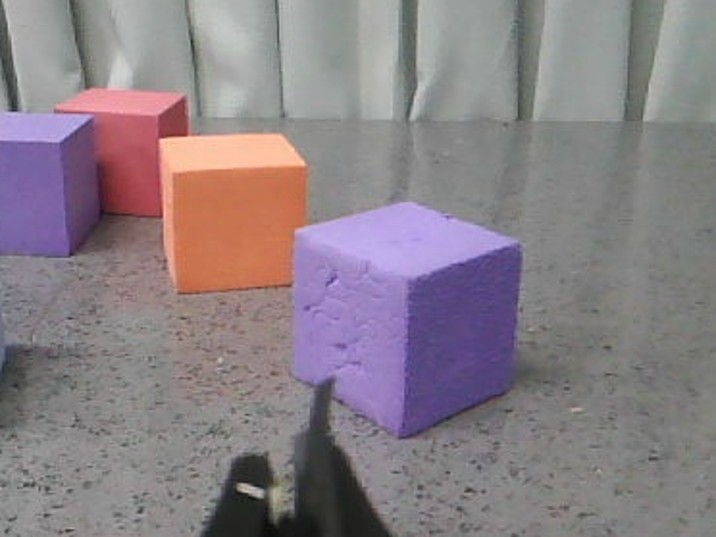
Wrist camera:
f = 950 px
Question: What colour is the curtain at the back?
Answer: The curtain is a pale greyish white.

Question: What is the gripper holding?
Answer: Nothing

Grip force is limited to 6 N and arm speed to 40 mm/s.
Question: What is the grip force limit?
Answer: 6 N

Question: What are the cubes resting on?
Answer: The cubes are resting on a speckled, shiny flat surface.

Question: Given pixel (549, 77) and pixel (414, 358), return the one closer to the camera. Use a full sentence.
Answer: Of pixel (549, 77) and pixel (414, 358), the lower depth value goes to pixel (414, 358).

